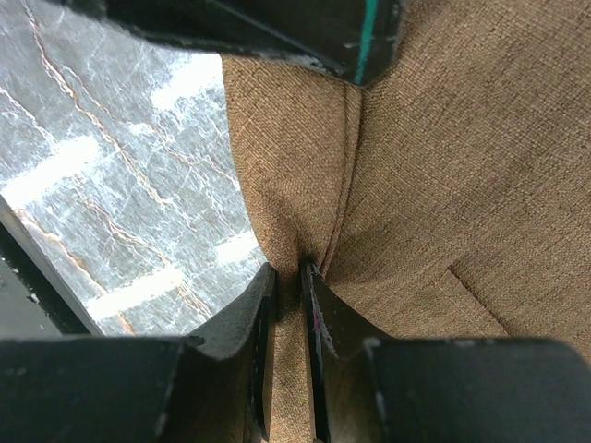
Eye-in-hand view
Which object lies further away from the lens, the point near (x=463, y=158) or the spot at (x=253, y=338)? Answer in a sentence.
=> Of the point near (x=463, y=158) and the spot at (x=253, y=338), the one farther from the camera is the point near (x=463, y=158).
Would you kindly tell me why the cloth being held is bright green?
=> The cloth is actually brown, not bright green.
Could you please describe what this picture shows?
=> A close-up view shows black gripper fingers pinching a fold of brown fabric above a shiny grey marble-patterned surface.
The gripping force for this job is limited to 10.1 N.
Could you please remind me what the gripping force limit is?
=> It is 10.1 N.
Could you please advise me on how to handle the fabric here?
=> Please grip a fold gently and lift it slowly so that the weave doesn't snag or stretch.
